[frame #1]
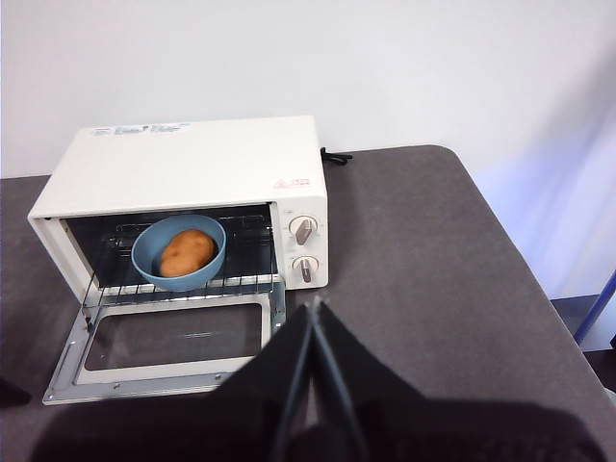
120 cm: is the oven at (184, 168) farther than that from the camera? No
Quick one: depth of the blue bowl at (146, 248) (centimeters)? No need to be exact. Approx. 57 cm
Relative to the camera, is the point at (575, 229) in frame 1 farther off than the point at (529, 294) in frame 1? Yes
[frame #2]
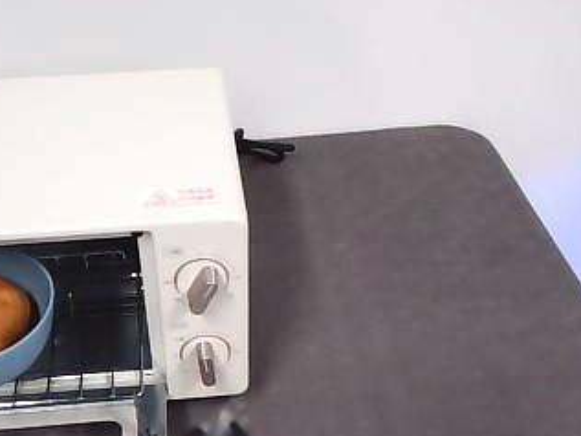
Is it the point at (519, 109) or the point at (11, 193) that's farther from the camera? The point at (519, 109)
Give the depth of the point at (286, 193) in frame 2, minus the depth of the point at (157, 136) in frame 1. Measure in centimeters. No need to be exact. 26 cm
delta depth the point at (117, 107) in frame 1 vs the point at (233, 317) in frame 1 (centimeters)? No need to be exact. Approx. 20 cm
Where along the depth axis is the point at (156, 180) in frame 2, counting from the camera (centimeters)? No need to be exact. Approx. 56 cm
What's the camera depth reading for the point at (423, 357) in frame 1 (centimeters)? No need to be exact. Approx. 59 cm
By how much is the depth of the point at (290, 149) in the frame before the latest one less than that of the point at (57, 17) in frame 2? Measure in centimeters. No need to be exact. 24 cm
